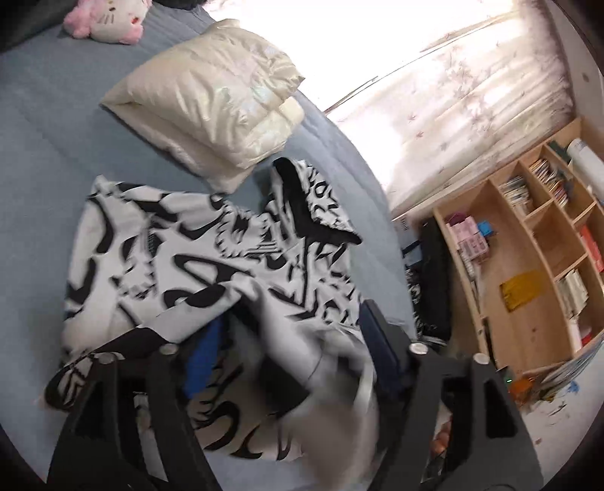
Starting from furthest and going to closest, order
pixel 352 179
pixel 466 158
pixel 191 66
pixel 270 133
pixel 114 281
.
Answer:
pixel 466 158, pixel 352 179, pixel 270 133, pixel 191 66, pixel 114 281

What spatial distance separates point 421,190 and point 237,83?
1.61m

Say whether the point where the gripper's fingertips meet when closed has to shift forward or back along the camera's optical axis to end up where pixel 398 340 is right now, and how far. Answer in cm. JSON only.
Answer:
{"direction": "back", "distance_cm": 5.1}

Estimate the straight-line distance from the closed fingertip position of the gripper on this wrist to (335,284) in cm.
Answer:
42.5

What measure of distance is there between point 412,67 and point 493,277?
5.109ft

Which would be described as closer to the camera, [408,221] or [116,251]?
[116,251]

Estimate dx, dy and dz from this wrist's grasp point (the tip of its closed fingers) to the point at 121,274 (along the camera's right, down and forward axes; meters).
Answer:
(-0.200, 0.003, 0.072)

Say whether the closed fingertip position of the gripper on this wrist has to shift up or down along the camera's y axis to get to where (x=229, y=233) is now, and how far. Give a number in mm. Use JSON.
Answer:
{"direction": "up", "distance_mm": 47}

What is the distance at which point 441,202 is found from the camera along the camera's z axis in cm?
155.8

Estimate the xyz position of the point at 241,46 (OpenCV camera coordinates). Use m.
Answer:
(-0.115, -0.386, 0.328)

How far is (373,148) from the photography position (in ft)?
4.84

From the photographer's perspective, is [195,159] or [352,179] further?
[352,179]

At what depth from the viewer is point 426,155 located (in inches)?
55.07

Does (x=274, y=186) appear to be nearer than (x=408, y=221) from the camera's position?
Yes

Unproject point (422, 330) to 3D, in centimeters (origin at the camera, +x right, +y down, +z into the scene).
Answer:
(78.6, 56.8, 124.9)

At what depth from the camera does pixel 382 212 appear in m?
1.16

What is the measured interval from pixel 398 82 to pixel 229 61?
51.10 inches

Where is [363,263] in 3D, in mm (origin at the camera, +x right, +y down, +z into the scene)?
(205, 72, 725)

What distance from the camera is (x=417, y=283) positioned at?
141.4 centimetres

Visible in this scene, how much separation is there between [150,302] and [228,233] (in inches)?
6.05

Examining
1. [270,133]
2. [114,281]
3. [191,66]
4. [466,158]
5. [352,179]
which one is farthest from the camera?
[466,158]

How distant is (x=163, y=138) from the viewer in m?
0.30

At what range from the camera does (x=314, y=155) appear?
30.94 inches

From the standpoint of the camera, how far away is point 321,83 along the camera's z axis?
4.050ft

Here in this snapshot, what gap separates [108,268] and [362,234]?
76.6 cm

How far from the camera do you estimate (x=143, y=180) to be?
0.28 metres

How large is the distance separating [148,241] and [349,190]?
794 millimetres
